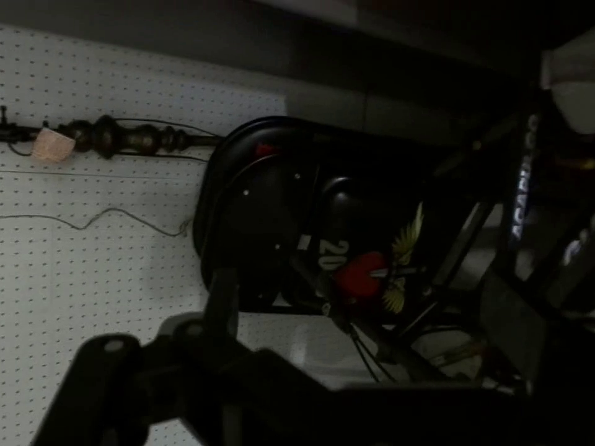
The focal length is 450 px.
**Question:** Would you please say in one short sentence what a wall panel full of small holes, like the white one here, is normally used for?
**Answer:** It is normally used for hanging tools or other items on hooks or pegs.

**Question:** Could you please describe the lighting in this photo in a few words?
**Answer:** Dim, with deep shadows

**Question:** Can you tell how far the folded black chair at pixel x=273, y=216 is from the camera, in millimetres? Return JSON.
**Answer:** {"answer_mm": 939}

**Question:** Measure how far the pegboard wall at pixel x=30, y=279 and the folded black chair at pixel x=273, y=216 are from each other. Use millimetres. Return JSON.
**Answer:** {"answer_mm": 466}

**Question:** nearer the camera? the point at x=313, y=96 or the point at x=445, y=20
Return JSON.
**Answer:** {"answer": "point at x=445, y=20"}

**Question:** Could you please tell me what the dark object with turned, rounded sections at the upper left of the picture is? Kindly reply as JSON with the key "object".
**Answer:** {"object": "a dark ornamental post, possibly part of a lamp, with a cord alongside it"}

